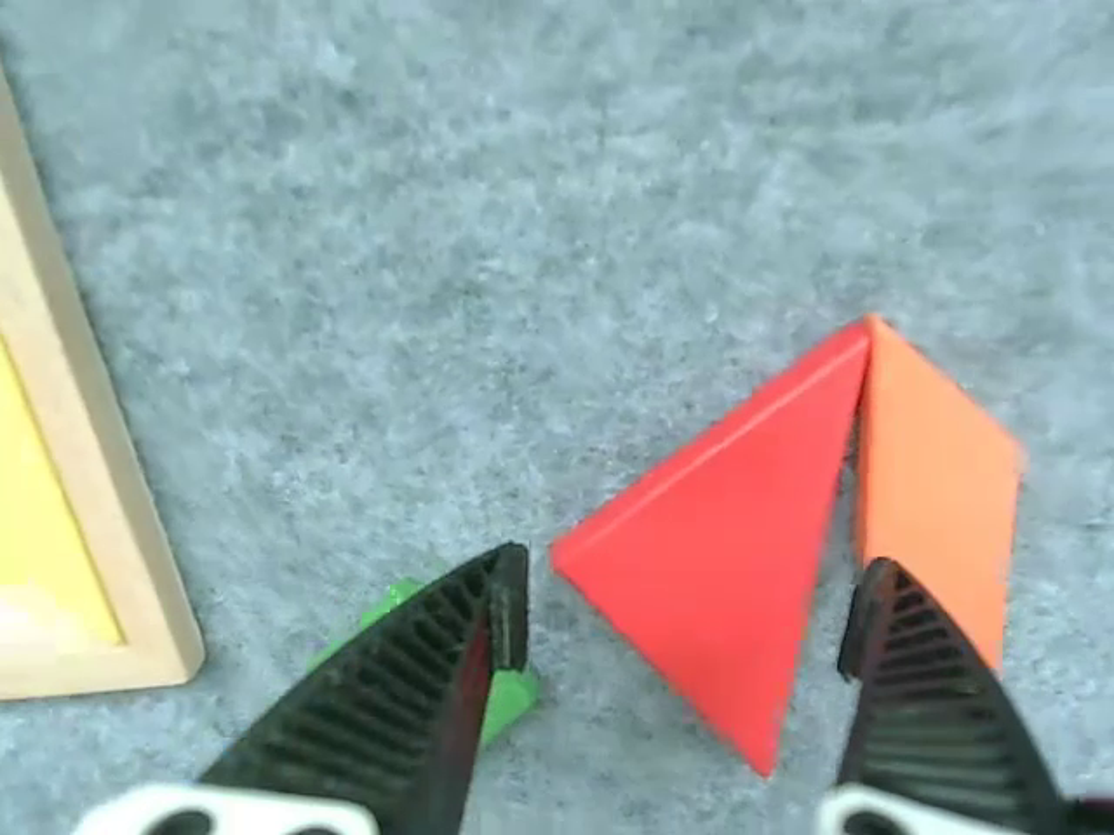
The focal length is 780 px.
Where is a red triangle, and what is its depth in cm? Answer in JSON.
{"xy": [731, 543], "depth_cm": 13.9}
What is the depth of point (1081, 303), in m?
0.131
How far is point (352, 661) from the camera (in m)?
0.094
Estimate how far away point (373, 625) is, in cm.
10.1
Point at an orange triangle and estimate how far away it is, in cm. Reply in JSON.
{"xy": [932, 487], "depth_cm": 13.5}
